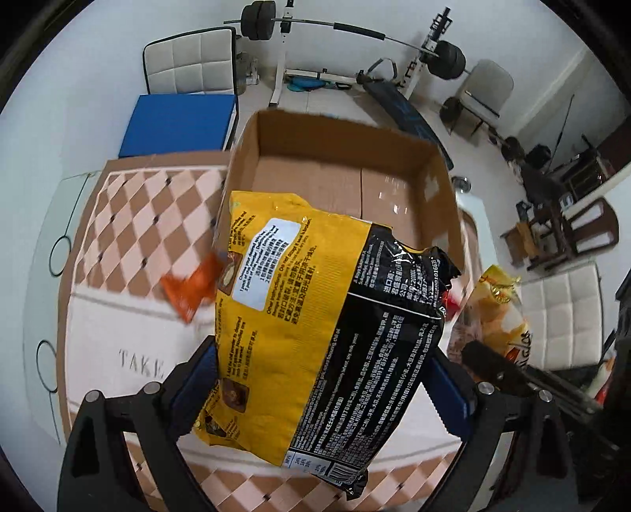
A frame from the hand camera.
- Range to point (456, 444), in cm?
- 32.2 cm
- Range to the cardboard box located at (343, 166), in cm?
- 44.2 cm
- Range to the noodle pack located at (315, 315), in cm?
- 8.6 cm
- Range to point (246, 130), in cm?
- 31.2 cm
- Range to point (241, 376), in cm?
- 9.1 cm
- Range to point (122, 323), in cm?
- 30.2 cm
